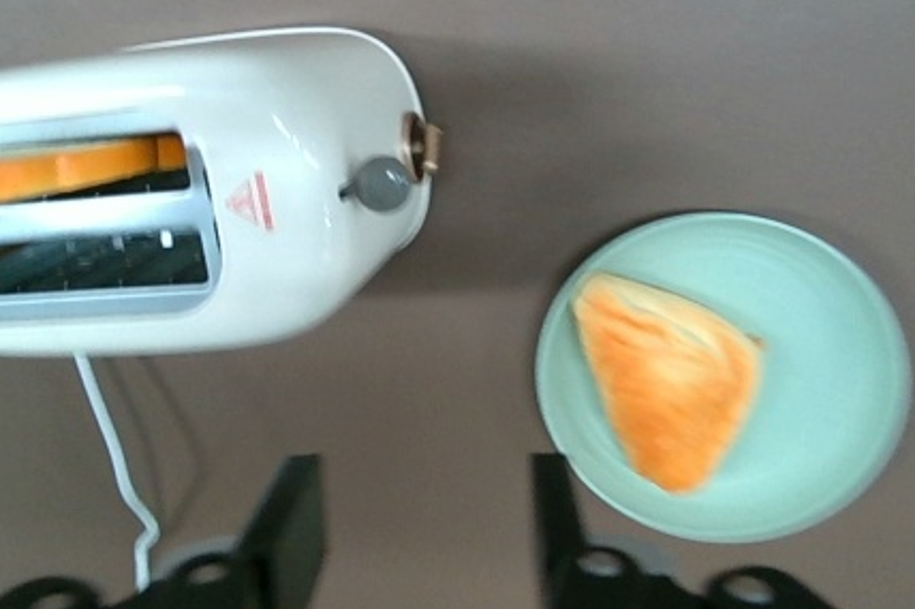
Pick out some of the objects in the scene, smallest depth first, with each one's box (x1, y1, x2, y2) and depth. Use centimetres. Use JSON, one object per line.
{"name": "toasted bread slice", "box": [573, 274, 761, 494], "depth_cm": 43.9}
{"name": "mint green plate", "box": [537, 212, 911, 543], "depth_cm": 47.1}

